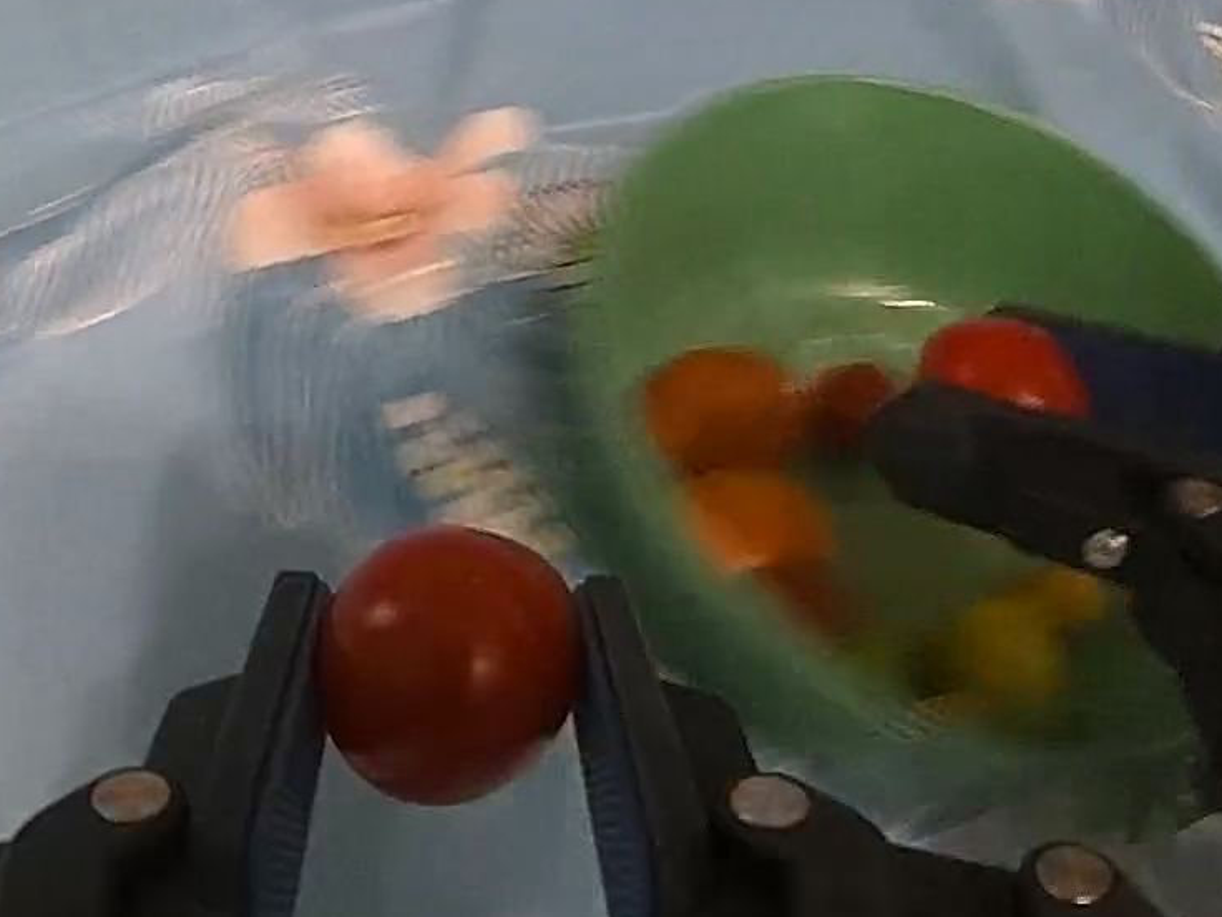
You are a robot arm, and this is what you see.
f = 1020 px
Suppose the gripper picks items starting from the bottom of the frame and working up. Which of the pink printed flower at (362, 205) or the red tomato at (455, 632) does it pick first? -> the red tomato
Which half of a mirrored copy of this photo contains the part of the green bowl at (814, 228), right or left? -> left
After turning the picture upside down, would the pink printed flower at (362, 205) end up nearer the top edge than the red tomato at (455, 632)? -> no
